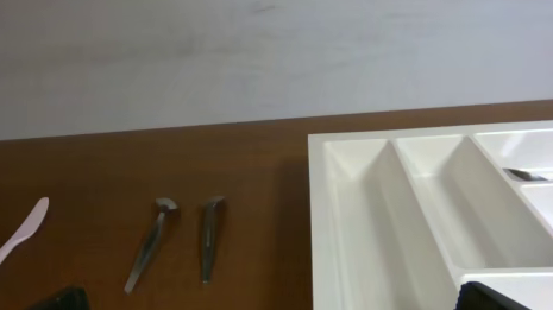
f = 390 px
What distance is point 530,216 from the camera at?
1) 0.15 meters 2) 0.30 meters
2
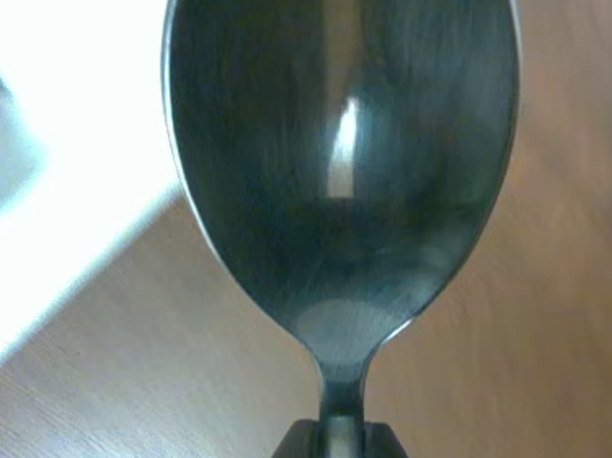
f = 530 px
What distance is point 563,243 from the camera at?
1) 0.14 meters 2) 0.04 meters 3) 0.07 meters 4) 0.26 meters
4
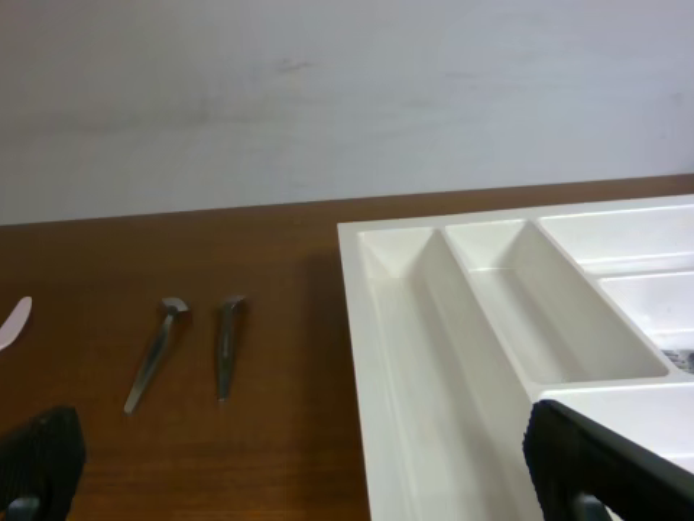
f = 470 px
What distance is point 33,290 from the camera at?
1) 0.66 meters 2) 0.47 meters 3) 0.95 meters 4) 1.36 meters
2
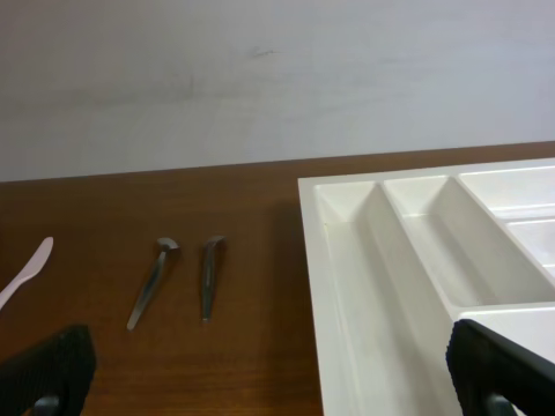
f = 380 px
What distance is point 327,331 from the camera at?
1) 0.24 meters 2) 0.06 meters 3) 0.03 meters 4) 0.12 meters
1
